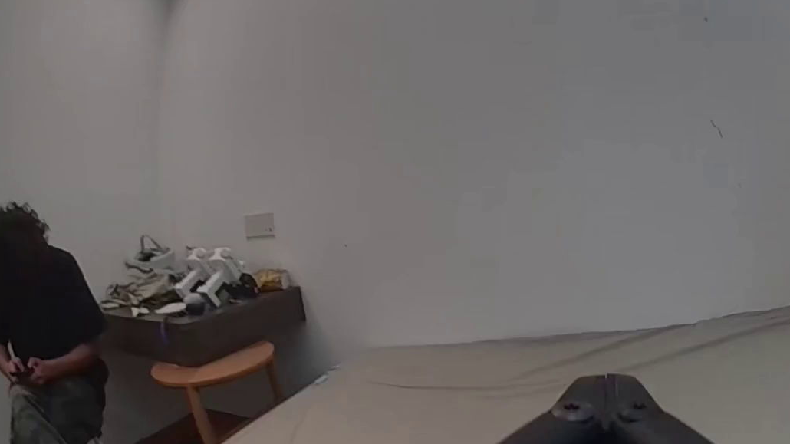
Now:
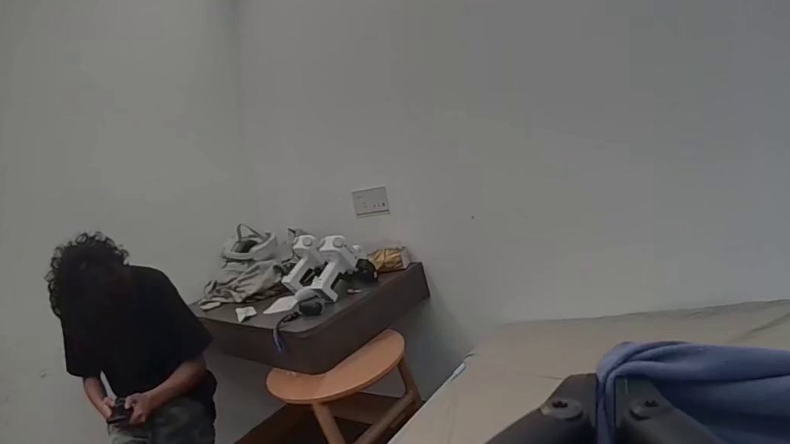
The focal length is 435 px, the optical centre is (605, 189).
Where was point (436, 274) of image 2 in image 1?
[312, 300]
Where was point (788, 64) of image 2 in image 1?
[623, 115]
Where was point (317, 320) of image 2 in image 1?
[199, 318]
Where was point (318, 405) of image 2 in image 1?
[191, 388]
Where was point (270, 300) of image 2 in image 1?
[162, 304]
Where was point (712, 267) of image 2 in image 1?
[554, 297]
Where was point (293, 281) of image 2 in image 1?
[183, 288]
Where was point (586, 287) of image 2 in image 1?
[441, 314]
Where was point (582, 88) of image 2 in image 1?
[444, 132]
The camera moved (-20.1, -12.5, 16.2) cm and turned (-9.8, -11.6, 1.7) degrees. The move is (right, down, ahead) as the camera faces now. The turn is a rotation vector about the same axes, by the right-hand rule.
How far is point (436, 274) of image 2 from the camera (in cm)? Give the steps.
In image 1: (312, 300)
Lens distortion: too large to triangulate
Depth ≈ 150.3 cm
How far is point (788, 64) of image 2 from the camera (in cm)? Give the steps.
In image 1: (623, 115)
Lens distortion: too large to triangulate
Depth ≈ 116.5 cm
